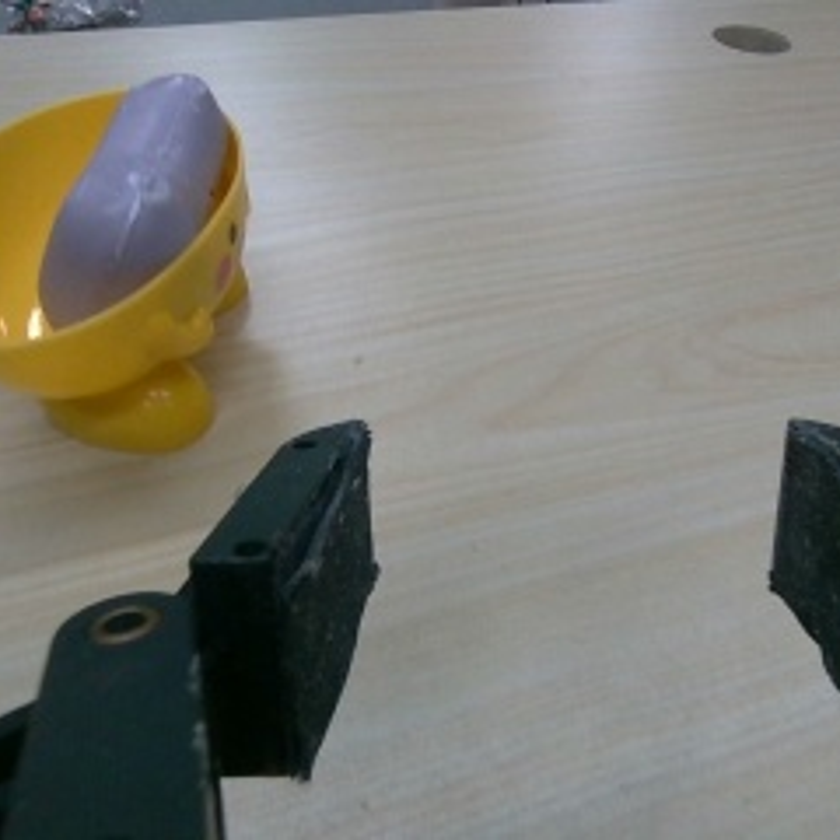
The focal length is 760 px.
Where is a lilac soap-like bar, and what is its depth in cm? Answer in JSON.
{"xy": [134, 211], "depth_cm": 17.3}
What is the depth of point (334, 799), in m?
0.15
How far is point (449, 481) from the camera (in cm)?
20.5
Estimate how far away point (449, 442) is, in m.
0.21
